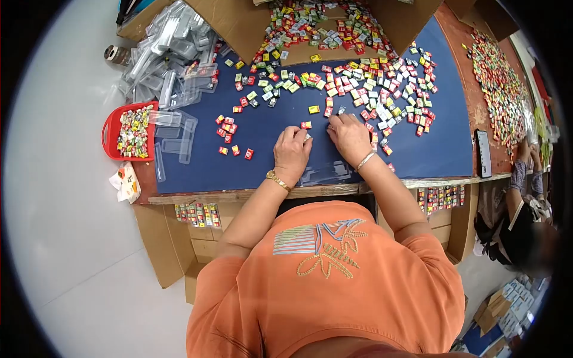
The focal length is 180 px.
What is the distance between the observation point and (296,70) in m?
0.42

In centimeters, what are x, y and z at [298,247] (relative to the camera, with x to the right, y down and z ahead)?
(2.0, 8.7, 24.6)

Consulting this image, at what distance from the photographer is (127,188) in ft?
1.71

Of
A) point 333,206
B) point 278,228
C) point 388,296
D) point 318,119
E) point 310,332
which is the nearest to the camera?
point 310,332

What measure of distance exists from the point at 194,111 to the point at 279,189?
14.40 inches

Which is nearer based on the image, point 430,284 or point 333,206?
point 430,284

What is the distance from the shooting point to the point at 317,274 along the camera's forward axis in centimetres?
21.1

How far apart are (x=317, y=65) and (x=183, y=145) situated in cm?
45.5

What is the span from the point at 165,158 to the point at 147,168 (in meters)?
0.12

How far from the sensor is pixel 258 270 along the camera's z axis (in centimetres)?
22.7

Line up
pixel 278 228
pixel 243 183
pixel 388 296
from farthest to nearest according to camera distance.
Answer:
pixel 243 183, pixel 278 228, pixel 388 296

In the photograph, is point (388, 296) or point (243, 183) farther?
point (243, 183)

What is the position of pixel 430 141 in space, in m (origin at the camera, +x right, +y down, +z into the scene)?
(0.410, -0.122, 0.386)

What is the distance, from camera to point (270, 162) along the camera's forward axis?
479mm

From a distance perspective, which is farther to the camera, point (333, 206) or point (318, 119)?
point (318, 119)

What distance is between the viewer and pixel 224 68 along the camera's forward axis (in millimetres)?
451

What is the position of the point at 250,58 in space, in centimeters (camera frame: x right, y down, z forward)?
(-9.8, -35.9, 42.7)

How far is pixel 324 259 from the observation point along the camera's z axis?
8.94 inches

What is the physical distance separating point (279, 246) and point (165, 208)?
2.359ft

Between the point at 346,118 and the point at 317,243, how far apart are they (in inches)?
10.86

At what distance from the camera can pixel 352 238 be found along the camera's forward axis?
0.24m

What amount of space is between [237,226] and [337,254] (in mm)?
219

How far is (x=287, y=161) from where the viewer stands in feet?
1.30
